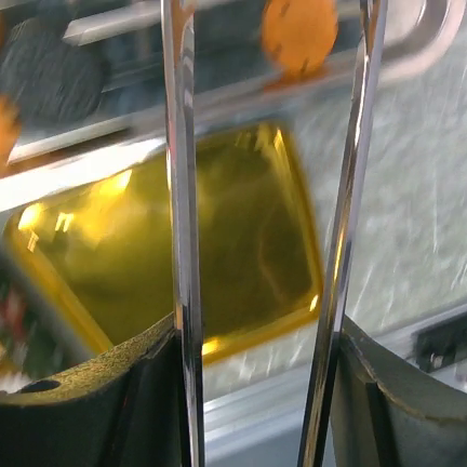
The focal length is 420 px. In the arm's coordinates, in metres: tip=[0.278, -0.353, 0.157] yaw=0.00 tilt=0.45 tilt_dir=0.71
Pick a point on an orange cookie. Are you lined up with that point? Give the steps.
Orange cookie: at (298, 27)
Where the gripper would land: (262, 312)
Offset right in the image ≈ 0.062 m
Offset up in the image ≈ 0.076 m
Image right, in the arm's axes = (cos(yaw), sin(yaw)) = (cos(0.00), sin(0.00)) = (1.000, 0.000)
Image up, in the arm's axes = (-sin(yaw), cos(yaw)) = (0.000, 1.000)
Move = offset right · image right + offset up · image up = 0.062 · (1.000, 0.000) + 0.076 · (0.000, 1.000) = (0.062, 0.076) m
Goal = tip + move = (0.278, -0.353) + (0.062, 0.076) = (0.340, -0.277) m
Length of the move = √(0.062² + 0.076²) = 0.098 m
Lined up (within 0.02 m)? 0.098 ≥ 0.02, so no
